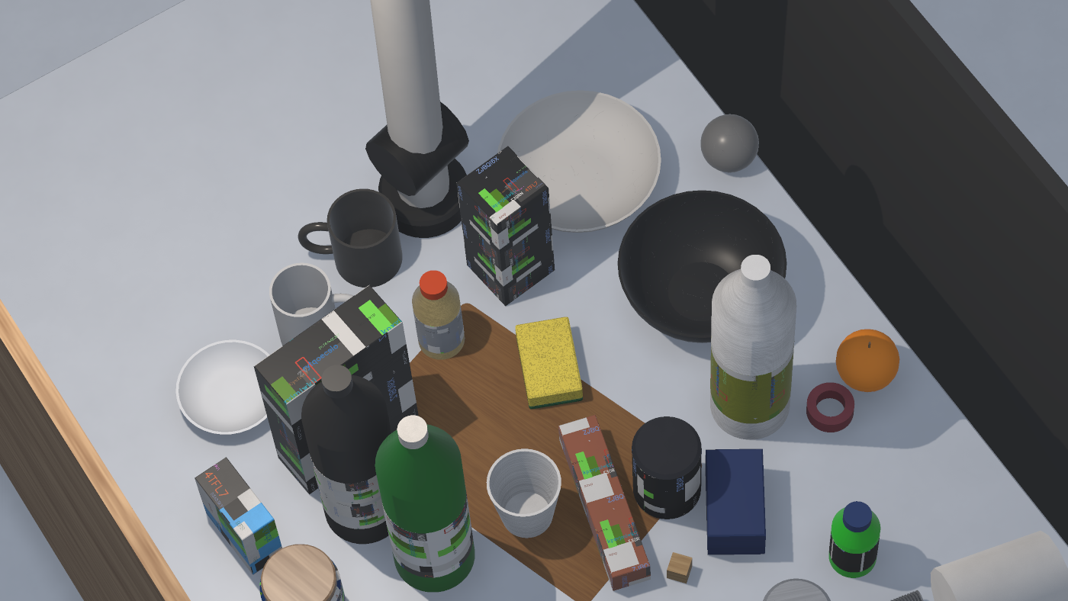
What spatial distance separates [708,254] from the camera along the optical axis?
3486mm

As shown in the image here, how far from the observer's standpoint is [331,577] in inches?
126.78

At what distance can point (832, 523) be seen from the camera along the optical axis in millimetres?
3246

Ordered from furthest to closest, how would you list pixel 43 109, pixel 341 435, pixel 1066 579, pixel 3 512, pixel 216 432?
pixel 3 512, pixel 43 109, pixel 216 432, pixel 341 435, pixel 1066 579

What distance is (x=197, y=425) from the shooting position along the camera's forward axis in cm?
338.9

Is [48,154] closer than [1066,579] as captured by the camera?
No

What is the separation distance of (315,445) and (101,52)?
734mm

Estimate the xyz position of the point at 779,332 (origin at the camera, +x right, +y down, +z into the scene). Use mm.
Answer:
(253, 33, 3177)

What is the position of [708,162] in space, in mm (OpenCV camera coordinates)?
(199, -157, 3522)

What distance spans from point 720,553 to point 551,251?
39.8 cm

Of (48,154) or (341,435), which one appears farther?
(48,154)

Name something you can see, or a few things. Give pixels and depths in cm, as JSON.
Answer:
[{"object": "mug", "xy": [360, 238], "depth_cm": 351.8}, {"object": "bottle", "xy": [426, 506], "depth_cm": 311.6}]

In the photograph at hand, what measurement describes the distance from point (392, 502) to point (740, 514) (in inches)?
15.57

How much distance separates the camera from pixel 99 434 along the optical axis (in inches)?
134.57

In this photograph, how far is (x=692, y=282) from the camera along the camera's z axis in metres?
3.473

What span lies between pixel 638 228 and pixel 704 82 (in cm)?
71.4

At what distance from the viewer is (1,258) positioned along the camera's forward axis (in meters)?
3.530

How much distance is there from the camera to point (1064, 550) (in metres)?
3.302
